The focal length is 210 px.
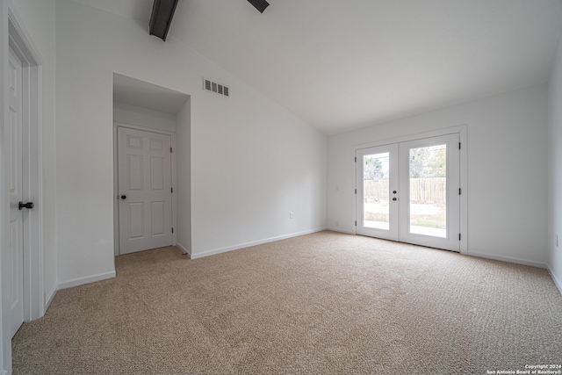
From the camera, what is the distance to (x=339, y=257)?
10.6 ft

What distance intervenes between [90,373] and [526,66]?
5.08m

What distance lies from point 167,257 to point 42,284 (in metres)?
1.51

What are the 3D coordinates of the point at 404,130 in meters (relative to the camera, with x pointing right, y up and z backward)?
(2.39, 1.11, -4.00)

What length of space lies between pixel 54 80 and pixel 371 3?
3.50 m

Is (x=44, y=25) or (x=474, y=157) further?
(x=474, y=157)

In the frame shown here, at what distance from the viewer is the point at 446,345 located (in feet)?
4.64

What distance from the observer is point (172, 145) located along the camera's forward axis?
397cm

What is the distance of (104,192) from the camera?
2.53 meters

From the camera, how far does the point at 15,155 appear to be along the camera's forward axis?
64.5 inches

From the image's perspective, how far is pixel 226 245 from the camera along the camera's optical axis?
11.7 feet

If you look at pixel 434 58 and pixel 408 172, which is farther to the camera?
pixel 408 172

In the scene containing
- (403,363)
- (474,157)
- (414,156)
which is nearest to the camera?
(403,363)

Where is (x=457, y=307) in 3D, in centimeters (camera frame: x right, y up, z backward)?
(159, -109, -187)

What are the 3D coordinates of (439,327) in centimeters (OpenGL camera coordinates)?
(123, -108, -160)

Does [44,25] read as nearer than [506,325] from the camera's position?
No

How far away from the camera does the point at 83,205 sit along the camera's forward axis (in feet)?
7.93

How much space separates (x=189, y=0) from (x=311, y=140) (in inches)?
130

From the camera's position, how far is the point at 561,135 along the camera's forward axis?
217cm

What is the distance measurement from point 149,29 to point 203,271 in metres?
3.35

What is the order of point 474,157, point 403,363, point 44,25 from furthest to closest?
point 474,157 > point 44,25 > point 403,363

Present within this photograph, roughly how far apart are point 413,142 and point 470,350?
11.2 feet

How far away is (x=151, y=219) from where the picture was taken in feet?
12.4
